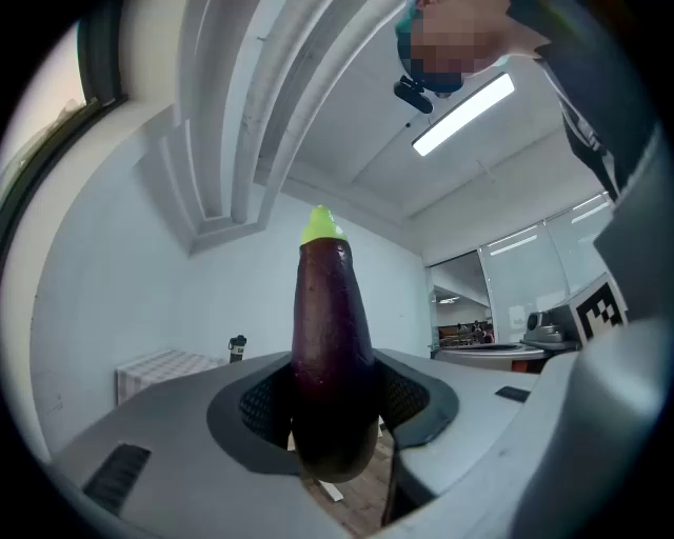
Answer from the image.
Operator: Along the viewing direction, how far away is point <412, 170>? In centimeters, please. Leave out the unit.
Robot: 178.4
Operator: depth check: point <371, 274> vs point <345, 286>, which is farther
Robot: point <371, 274>
Operator: Roughly how far is point <345, 286> from the eggplant at <332, 348> in the actual scene? In centimeters, please. Leave out the unit.
Robot: 3.5
Operator: How far from the camera would you say the eggplant at <332, 348> is? In centimeters, please. Leave out the unit.
Robot: 7.4
Operator: How far is point <412, 170> from point <324, 274>? In centimeters, please. Leave out the unit.
Robot: 236.5
Operator: Tell me which of point <254, 270> and point <409, 202> sits nearer to the lens.
Robot: point <254, 270>
Operator: Of point <324, 274> and point <416, 262>, which one is farther from the camera?
Robot: point <416, 262>
Operator: Give an estimate of the distance between point <409, 202> and point <416, 262>. In centimeters, please. Leave out the unit.
Robot: 113.5
